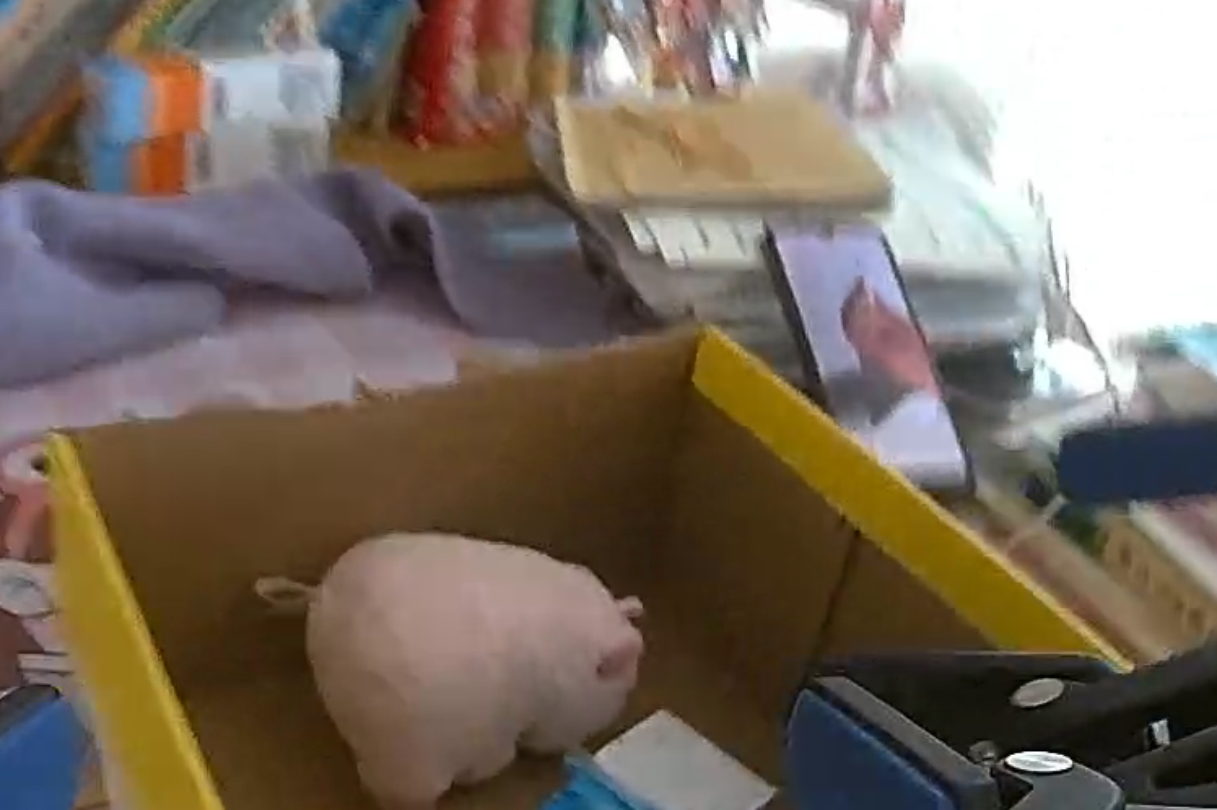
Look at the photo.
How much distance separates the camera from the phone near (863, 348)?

58.8 cm

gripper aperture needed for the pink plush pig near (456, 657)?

9.6 cm

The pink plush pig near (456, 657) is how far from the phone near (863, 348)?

32.6 cm

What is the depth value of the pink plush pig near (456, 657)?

35.9 cm

